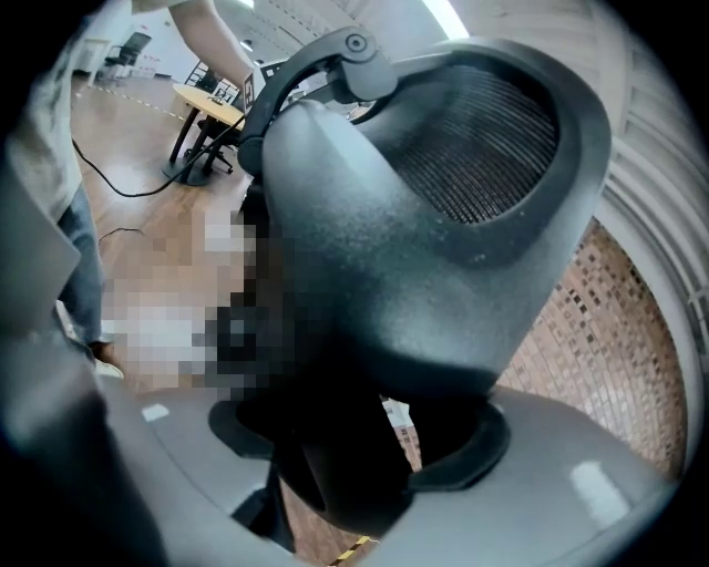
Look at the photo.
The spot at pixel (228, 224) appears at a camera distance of 1256 mm.
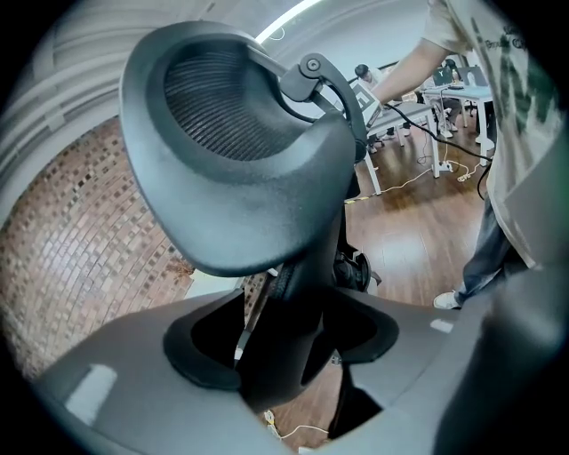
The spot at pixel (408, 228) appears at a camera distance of 880 mm.
